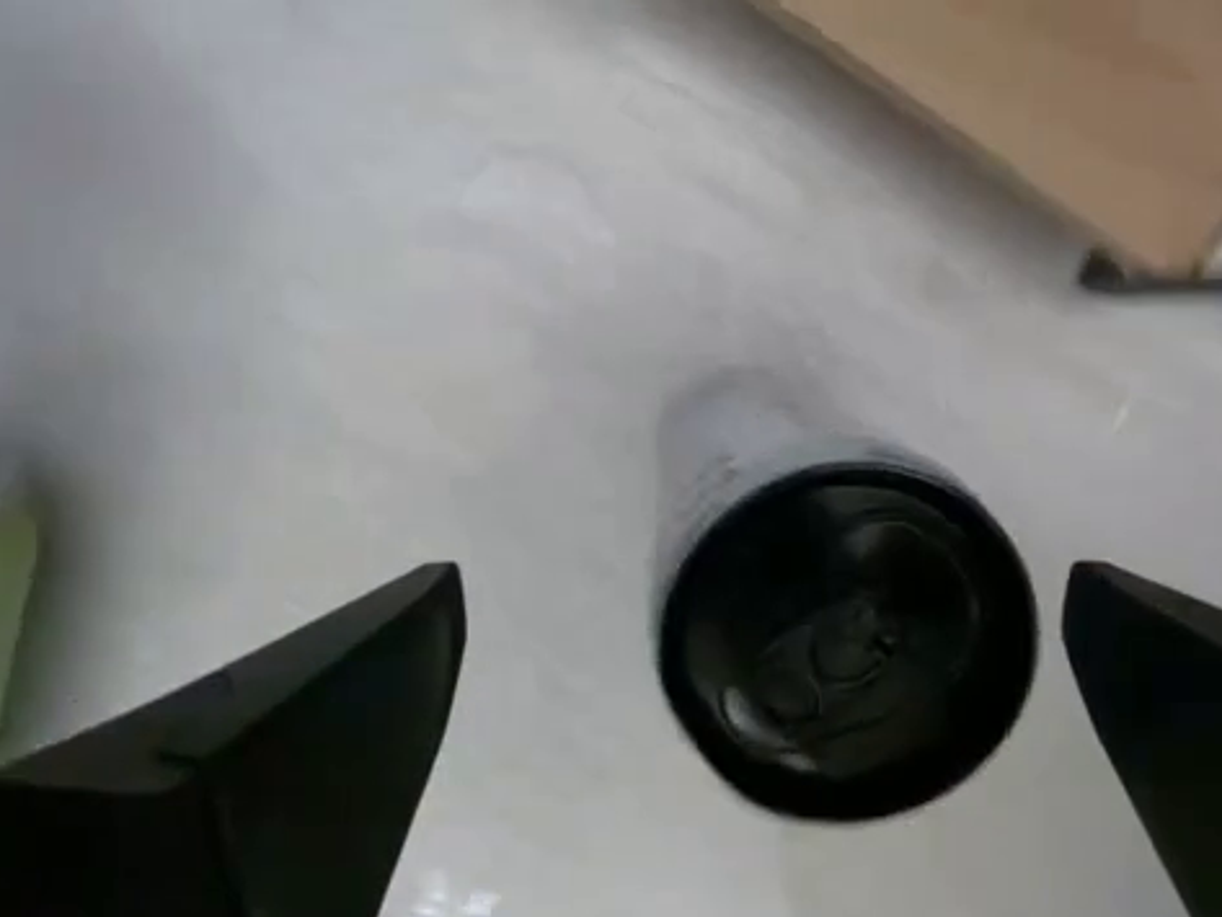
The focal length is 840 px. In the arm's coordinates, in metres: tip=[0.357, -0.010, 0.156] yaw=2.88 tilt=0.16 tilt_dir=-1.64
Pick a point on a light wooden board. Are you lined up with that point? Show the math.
Light wooden board: pixel (1138, 102)
Going straight down, the gripper lands at: (767, 582)
Offset right in the image ~ 0.100 m
Offset up in the image ~ 0.089 m
Image right, in the arm's axes = (cos(yaw), sin(yaw)) = (cos(2.88), sin(2.88)) = (-0.966, 0.259)
Image up, in the arm's axes = (-sin(yaw), cos(yaw)) = (-0.259, -0.966)
Move = offset right * image right + offset up * image up = 0.100 * (-0.966, 0.259) + 0.089 * (-0.259, -0.966) = (-0.120, -0.060) m
Target = tip + move = (0.357, -0.010) + (-0.120, -0.060) = (0.237, -0.070) m
Distance to move = sqrt((-0.120)**2 + (-0.060)**2) = 0.134 m
Lined up (within 0.02 m)? 0.134 >= 0.02, so no
